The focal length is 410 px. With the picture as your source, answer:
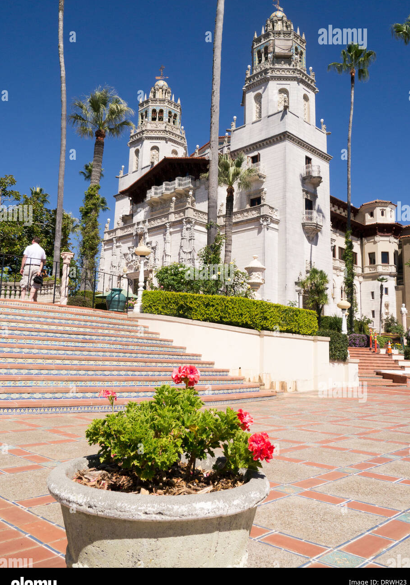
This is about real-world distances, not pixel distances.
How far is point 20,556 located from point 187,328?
35.0ft

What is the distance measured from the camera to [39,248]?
14.0 meters

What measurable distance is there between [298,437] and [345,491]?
2622 millimetres

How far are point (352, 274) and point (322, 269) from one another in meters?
3.16

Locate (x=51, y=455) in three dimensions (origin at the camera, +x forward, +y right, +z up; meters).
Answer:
(4.76, -1.78, -1.89)

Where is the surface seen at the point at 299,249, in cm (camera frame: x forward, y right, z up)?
(3077, 712, 323)

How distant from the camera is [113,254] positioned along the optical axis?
139 ft

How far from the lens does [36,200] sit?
107ft

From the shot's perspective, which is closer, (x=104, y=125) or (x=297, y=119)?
(x=104, y=125)

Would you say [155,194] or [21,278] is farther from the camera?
[155,194]

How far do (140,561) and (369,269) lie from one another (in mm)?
50239

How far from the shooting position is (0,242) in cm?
2896

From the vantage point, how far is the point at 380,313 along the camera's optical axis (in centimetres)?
4353

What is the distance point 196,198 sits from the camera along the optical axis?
3641 cm

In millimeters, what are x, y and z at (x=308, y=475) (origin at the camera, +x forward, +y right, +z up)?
(4405, 1120, -1981)

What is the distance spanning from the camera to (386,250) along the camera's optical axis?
1869 inches

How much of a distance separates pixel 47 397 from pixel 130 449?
670 cm

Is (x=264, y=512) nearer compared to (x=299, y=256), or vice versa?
(x=264, y=512)

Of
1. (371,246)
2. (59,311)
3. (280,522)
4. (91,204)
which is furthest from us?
(371,246)

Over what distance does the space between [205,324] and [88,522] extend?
1107 cm

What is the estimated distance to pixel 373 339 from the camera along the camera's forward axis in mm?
26029

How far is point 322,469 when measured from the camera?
466 centimetres
